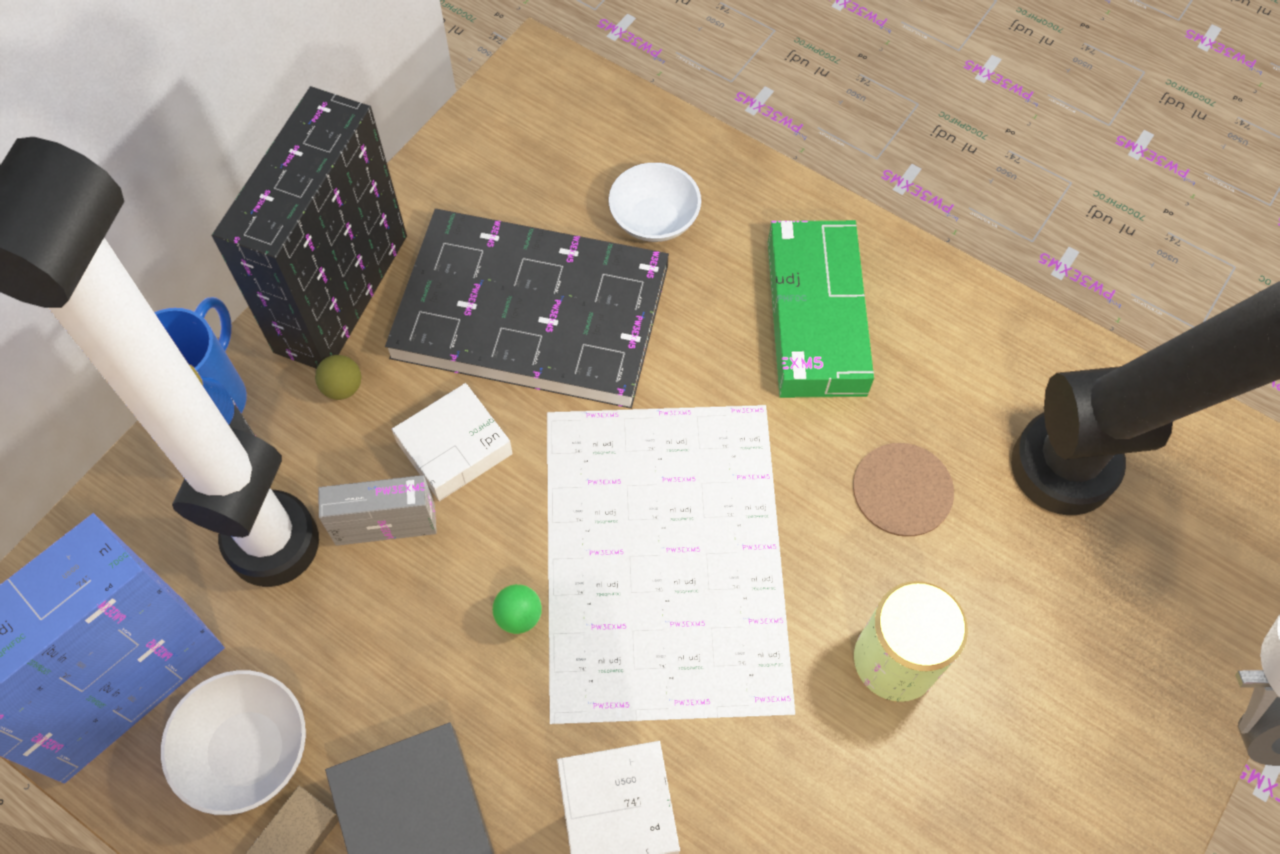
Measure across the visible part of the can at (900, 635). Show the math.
True size ≈ 7.1 cm
Edges: (871, 616), (948, 667)
Apparent size = √((948 − 871)² + (667 − 616)²) = 92 px
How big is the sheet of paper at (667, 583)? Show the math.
True size ≈ 29.3 cm
Edges: (662, 409), (672, 718)
Apparent size = √((672 − 662)² + (718 − 409)²) = 309 px
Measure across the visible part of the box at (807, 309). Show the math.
True size ≈ 8.9 cm
Edges: (773, 312), (865, 305)
Apparent size = √((865 − 773)² + (312 − 305)²) = 92 px
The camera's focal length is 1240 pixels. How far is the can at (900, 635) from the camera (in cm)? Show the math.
Distance = focal length × true size ÷ apparent size = 1240 × 7.1 ÷ 92 = 95.7 cm
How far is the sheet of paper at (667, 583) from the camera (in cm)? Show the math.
Distance = focal length × true size ÷ apparent size = 1240 × 29.3 ÷ 309 = 117.6 cm
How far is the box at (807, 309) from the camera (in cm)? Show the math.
Distance = focal length × true size ÷ apparent size = 1240 × 8.9 ÷ 92 = 120.0 cm
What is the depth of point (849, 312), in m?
1.191
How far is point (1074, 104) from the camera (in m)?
2.511
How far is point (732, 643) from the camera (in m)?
1.087
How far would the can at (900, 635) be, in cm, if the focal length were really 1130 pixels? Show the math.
Distance = focal length × true size ÷ apparent size = 1130 × 7.1 ÷ 92 = 87.2 cm
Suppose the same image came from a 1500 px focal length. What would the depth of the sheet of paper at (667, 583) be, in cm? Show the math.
Distance = focal length × true size ÷ apparent size = 1500 × 29.3 ÷ 309 = 142.2 cm
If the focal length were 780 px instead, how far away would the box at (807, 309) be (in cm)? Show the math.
Distance = focal length × true size ÷ apparent size = 780 × 8.9 ÷ 92 = 75.5 cm
